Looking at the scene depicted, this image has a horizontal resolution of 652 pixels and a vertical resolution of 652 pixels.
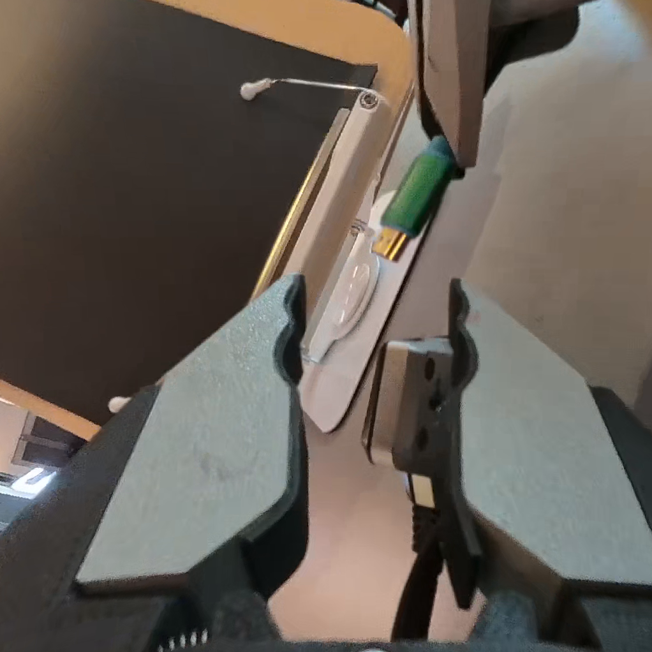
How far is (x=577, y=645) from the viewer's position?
0.192 ft

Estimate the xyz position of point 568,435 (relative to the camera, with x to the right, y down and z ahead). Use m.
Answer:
(0.040, 0.018, 0.079)

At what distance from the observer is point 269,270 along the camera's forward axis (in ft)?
1.093

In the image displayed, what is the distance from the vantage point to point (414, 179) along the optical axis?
0.161 metres

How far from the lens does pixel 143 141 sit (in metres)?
0.375

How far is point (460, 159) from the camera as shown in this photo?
156mm

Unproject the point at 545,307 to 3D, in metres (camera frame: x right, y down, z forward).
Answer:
(0.102, -0.009, 0.227)

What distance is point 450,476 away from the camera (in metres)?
0.075

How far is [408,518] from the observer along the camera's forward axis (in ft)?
0.854

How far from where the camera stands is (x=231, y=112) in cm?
36.2

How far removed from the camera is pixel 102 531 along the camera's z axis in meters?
0.072
